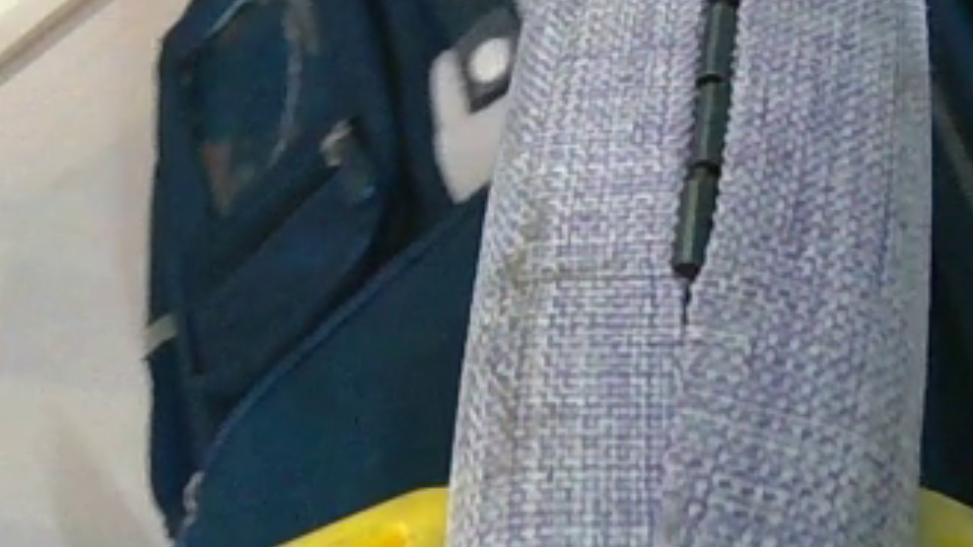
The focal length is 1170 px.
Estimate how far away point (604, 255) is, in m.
0.069
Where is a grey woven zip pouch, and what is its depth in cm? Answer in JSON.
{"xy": [690, 175], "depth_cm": 7.0}
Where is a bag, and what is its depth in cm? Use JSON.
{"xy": [306, 205], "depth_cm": 37.5}
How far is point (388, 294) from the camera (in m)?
0.323
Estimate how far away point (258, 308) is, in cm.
37.8
